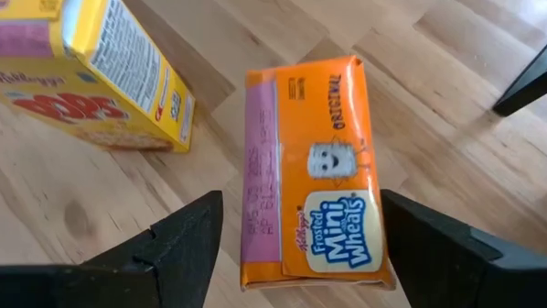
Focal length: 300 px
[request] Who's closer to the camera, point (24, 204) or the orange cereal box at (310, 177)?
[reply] the orange cereal box at (310, 177)
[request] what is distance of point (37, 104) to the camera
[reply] 0.152 meters
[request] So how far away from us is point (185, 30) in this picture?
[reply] 0.252 meters
